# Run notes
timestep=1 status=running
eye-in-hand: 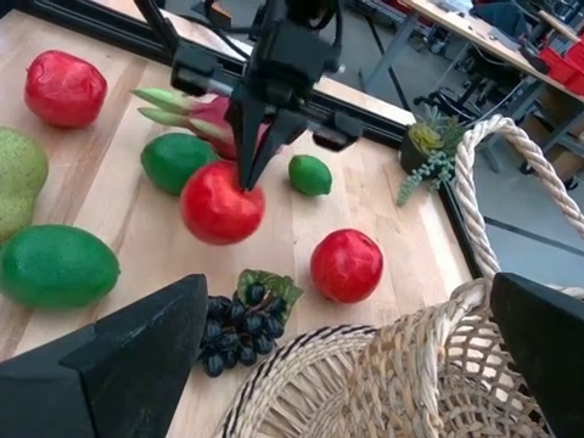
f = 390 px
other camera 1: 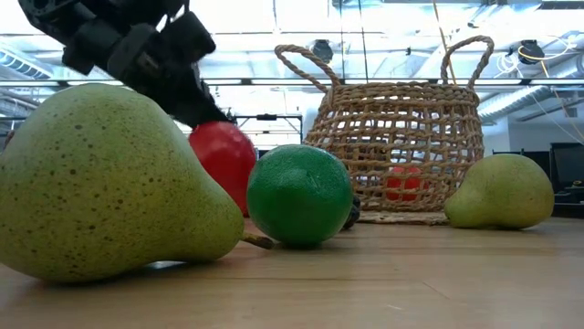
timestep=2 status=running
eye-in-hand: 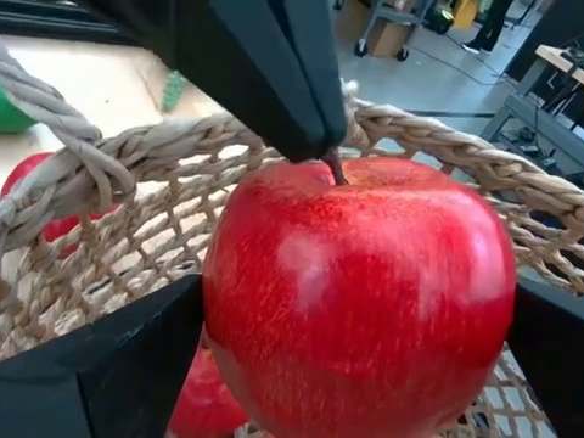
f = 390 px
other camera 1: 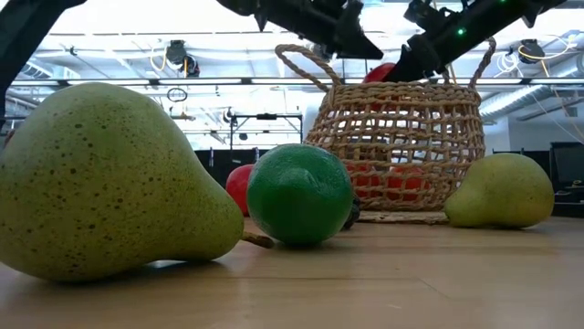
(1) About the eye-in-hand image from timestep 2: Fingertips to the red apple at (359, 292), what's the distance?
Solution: roughly 0.035m
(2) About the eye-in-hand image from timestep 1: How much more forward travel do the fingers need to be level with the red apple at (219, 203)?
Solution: Close to 0.235m.
